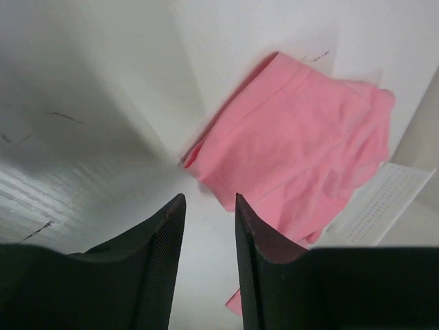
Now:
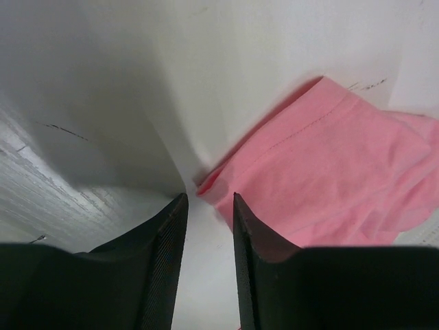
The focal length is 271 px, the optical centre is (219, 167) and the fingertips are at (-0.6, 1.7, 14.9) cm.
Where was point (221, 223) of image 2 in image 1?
[205, 196]
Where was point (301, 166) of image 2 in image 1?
[269, 132]
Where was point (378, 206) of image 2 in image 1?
[335, 165]
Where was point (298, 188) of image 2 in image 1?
[270, 152]
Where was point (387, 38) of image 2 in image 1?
[326, 15]
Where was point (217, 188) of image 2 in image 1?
[200, 161]
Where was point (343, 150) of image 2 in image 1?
[303, 114]
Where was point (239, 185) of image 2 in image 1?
[218, 157]
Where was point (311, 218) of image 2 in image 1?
[283, 177]
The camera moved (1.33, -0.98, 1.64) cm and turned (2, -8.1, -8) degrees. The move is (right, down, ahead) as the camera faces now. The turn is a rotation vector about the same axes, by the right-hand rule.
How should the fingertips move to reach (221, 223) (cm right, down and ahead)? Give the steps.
Match in image 1: (205, 196)
Lens distortion: small
Without the rotation = (205, 196) rotated by (-2, 8.1, 8) degrees = (239, 206)
Shift in x = 239 − 221 = 18 px
Pixels from centre = 239 − 219 = 20 px
Depth = (focal length × move right − pixels from centre × move ahead) / shift = (271 × 1.33 − 20 × 1.64) / 18 = (360.43 − 32.8) / 18 = 327.63 / 18 = 18.2 cm
Right of the camera = (x − centre x) × depth / focal length = (221 − 219) × 18.2 / 271 = 0.1 cm
Down from the camera = (y − centre y) × depth / focal length = (223 − 167) × 18.2 / 271 = 3.8 cm
Offset = (right, down, depth) − fingertips = (0.1, 3.8, 18.2) − (-0.6, 1.7, 14.9) = (0.7, 2.1, 3.3) cm
Would closing now pinch that exact spot? no
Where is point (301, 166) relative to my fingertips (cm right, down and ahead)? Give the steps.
Match in image 1: (269, 132)
Lens distortion: small
Without the rotation = (269, 132) rotated by (-2, 8.1, 8) degrees = (314, 151)
Shift in y = 151 − 166 = -15 px
Pixels from centre = 151 − 167 = -16 px
Depth = (focal length × move down − pixels from centre × move ahead) / shift = (271 × (-0.98) − (-16) × 1.64) / (-15) = (-265.58 − (-26.24)) / (-15) = -239.34 / (-15) = 16.0 cm
Right of the camera = (x − centre x) × depth / focal length = (301 − 219) × 16.0 / 271 = 4.8 cm
Down from the camera = (y − centre y) × depth / focal length = (166 − 167) × 16.0 / 271 = -0.1 cm
Offset = (right, down, depth) − fingertips = (4.8, -0.1, 16.0) − (-0.6, 1.7, 14.9) = (5.4, -1.8, 1.1) cm
Would closing now pinch that exact spot? no
